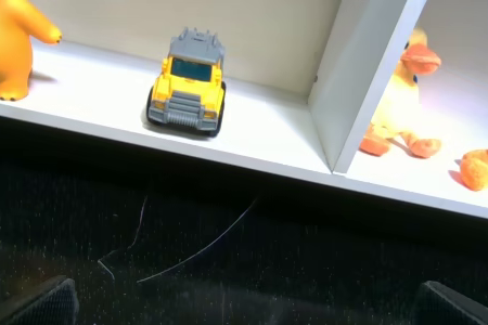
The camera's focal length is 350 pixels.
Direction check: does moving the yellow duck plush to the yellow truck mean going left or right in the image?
left

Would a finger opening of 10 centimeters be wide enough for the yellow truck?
yes

